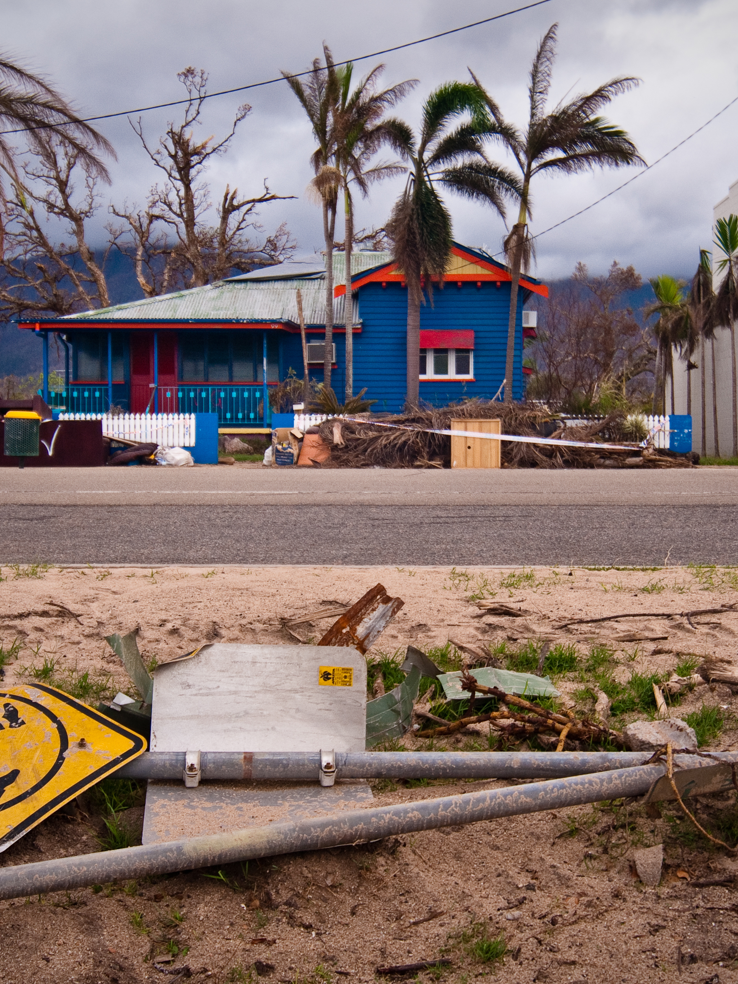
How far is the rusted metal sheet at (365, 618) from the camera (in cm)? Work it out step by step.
Endpoints: (383, 585), (334, 646)
True size ~ 27.9 cm
Apparent size = sqrt((383 - 334)**2 + (646 - 585)**2) = 78 px
Focal length ~ 900 px
Distance = focal length * true size / apparent size = 900 * 27.9 / 78 = 321.9 cm
